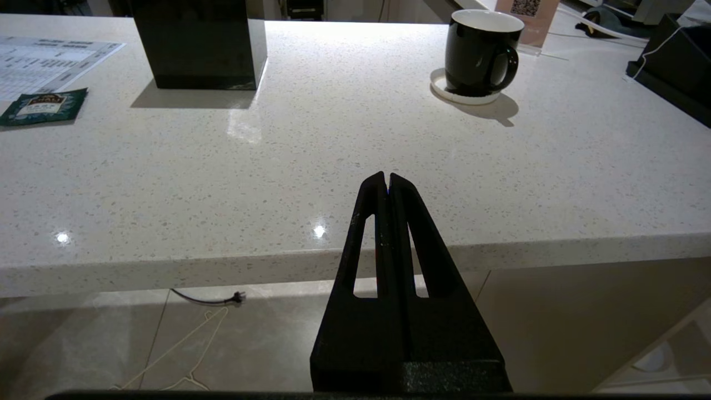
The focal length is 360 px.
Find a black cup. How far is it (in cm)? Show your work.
Location: (485, 31)
Edge pixels: (446, 48), (517, 59)
Size in pixels = √((517 - 446)² + (59 - 48)²) = 72 px
Actual size ≈ 8.9 cm
Depth = focal length × actual size / size in pixels = 360 × 8.9 / 72 = 44.5 cm
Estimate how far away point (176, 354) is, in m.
1.054
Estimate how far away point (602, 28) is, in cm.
70.2
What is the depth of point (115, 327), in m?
1.110
